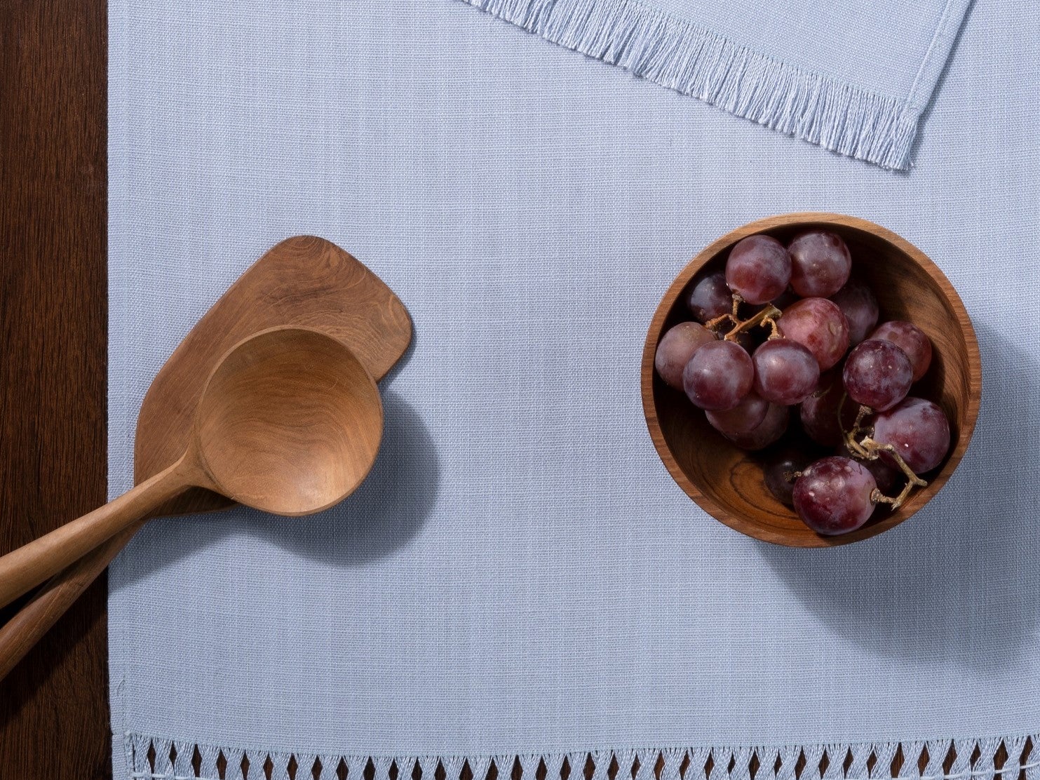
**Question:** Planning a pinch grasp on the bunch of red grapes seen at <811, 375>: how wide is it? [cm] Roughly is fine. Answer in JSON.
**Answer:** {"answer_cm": 10}

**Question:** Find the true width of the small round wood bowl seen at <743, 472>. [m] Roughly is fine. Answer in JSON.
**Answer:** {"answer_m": 0.12}

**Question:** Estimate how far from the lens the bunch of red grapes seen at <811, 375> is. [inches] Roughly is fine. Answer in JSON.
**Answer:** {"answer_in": 21}

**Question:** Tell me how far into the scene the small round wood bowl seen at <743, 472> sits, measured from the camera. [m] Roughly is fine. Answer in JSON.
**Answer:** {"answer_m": 0.57}

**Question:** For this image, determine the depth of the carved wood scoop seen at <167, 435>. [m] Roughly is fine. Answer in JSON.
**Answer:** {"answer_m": 0.60}

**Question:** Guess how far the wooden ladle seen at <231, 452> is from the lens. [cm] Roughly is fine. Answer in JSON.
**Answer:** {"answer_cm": 59}

